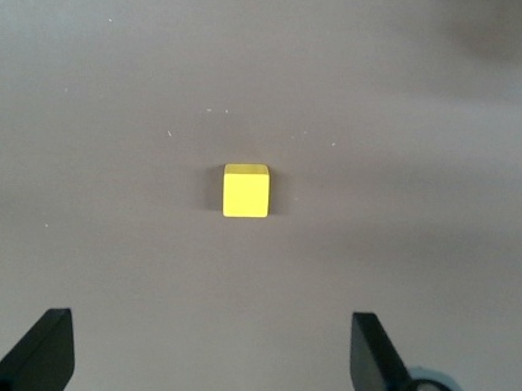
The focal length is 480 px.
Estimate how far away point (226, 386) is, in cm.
63.3
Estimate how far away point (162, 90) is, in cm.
54.8
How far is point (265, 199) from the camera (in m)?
0.521
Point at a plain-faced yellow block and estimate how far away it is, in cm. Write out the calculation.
Pixel: (246, 180)
Opposite edges: (223, 190), (268, 190)
Apparent size = 268 − 223 = 45 px
Real size ≈ 5.0 cm
Depth = focal length × real size ÷ apparent size = 480 × 5.0 ÷ 45 = 53.3 cm
